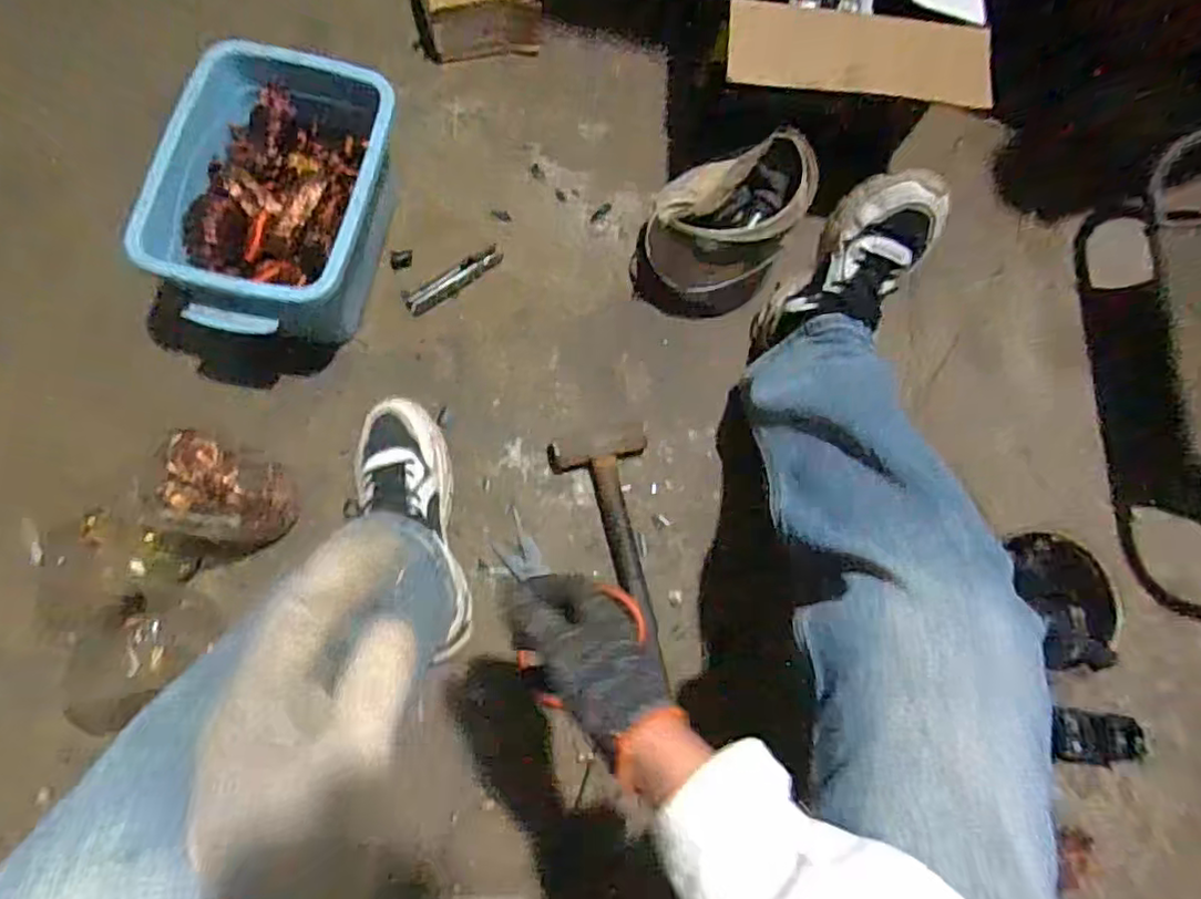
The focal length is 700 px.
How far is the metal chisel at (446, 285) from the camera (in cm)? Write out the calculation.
Endpoints: (406, 308), (502, 252)
True span ≈ 13.0 cm
Apparent span = sqrt((502 - 406)^2 + (308 - 252)^2) = 111 px
Distance from the camera = focal length * true span / apparent span = 700 * 13.0 / 111 = 82.0 cm
